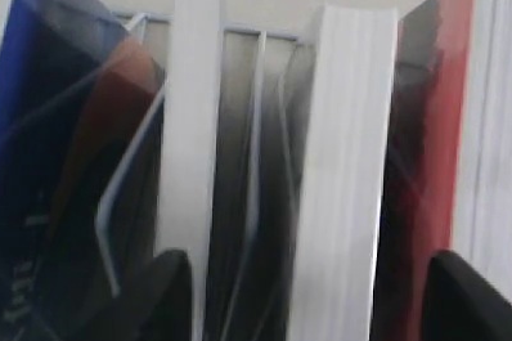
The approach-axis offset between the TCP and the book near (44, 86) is 5 centimeters.
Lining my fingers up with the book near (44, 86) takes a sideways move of 7 centimeters left.
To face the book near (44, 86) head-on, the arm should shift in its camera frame up.
